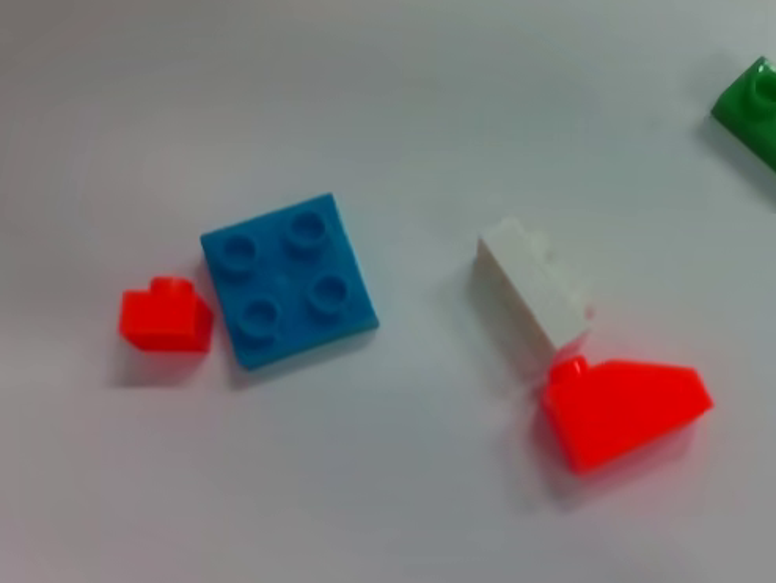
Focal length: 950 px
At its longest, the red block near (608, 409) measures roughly 3.1 cm.
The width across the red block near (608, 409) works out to 1.9 cm.
